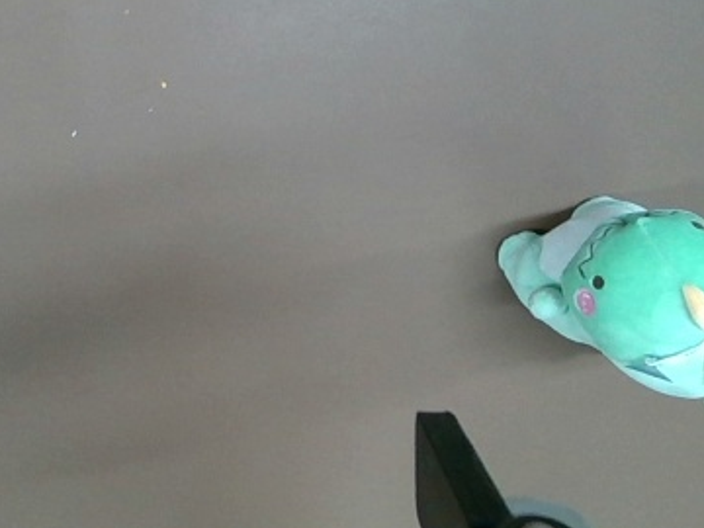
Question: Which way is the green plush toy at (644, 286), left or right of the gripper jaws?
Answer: The green plush toy at (644, 286)? right.

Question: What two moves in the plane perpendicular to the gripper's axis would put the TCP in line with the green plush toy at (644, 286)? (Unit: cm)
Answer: It's 24.1 centimetres to the right and 4.6 centimetres down.

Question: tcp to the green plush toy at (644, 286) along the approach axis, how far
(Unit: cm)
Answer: The green plush toy at (644, 286): 25.8 centimetres.

